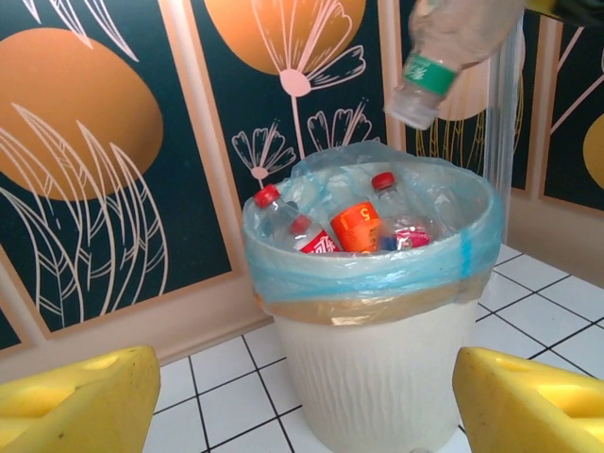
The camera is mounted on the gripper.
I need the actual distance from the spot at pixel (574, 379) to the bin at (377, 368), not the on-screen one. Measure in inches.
11.7 in

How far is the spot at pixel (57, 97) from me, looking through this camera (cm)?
50.0 cm

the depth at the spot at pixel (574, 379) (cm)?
7.2 cm

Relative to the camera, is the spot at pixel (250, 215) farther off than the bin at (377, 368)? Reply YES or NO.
YES

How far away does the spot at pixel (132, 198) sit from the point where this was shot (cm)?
58.1 cm

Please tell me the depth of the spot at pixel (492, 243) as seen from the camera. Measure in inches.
12.8 in

